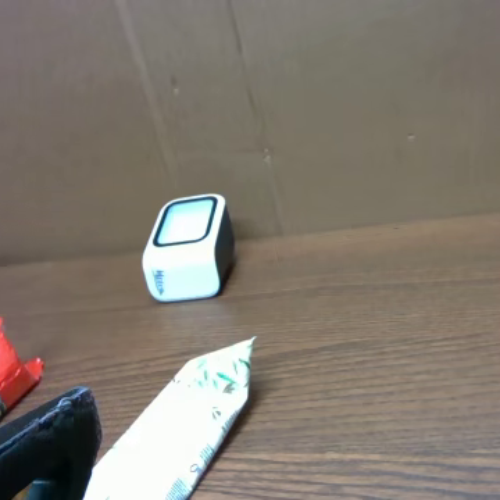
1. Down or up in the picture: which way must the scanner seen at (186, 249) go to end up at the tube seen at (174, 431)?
Down.
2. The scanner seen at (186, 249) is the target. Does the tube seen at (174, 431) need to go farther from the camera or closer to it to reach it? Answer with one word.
Farther.
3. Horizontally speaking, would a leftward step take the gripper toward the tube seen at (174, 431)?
Yes.
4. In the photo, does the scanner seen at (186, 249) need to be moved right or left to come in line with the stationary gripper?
Right.
